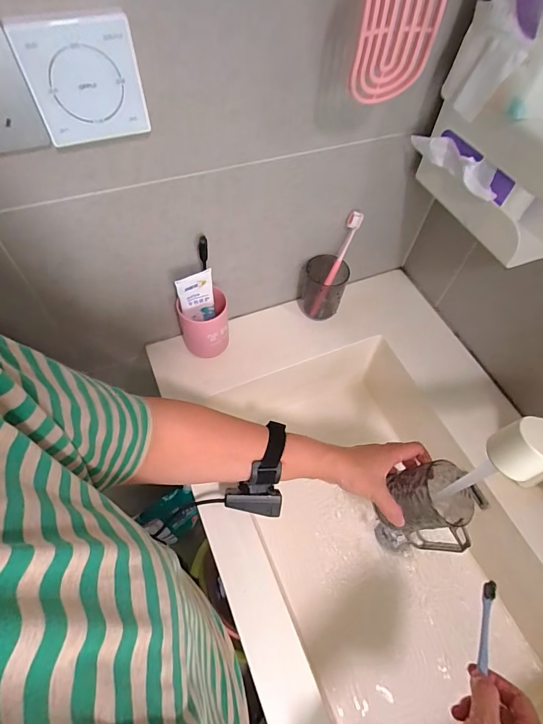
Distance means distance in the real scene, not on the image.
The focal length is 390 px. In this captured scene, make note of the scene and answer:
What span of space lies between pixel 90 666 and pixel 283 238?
0.516 meters

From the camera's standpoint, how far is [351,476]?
473 millimetres

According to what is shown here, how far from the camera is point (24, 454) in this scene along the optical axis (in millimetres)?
226

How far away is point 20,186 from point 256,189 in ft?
0.834

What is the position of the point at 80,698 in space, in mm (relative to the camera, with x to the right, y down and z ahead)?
(-89, 157, 181)

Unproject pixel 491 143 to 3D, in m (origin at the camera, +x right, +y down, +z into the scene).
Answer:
(0.249, -0.247, 0.440)

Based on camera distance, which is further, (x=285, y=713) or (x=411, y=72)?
(x=285, y=713)

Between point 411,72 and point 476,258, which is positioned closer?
point 411,72

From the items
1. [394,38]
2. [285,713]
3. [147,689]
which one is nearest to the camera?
[147,689]

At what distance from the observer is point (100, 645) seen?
196 mm

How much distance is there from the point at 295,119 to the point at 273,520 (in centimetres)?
57.0

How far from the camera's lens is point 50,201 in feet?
1.304

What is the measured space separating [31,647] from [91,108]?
38.3 centimetres

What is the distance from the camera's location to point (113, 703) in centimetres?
19.1

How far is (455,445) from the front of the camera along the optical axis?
0.590 m

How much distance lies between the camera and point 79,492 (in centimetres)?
26.2

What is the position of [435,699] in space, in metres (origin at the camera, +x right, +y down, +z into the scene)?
(0.223, 0.459, 0.528)

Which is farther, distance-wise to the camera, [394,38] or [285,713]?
[285,713]

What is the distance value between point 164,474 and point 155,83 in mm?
379

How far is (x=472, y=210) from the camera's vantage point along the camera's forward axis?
488 mm

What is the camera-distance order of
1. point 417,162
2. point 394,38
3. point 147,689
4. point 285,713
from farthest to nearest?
point 417,162
point 285,713
point 394,38
point 147,689

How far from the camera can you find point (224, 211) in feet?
1.608

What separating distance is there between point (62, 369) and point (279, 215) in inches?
13.88
